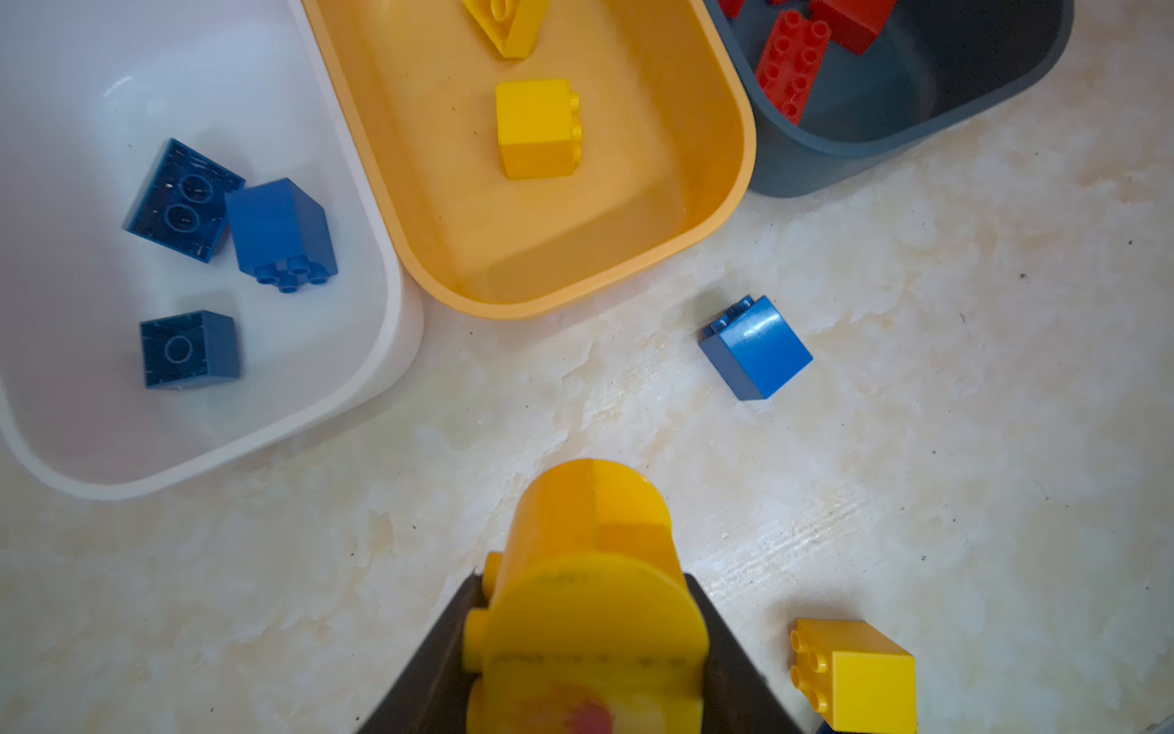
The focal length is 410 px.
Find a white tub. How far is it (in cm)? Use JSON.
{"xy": [124, 74], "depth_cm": 23.5}
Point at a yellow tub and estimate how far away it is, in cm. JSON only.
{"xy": [503, 246], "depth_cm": 23.5}
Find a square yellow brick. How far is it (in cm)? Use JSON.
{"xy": [540, 131], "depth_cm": 20.8}
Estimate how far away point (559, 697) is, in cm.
7.5
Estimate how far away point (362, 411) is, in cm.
22.7
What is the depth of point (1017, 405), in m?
0.23
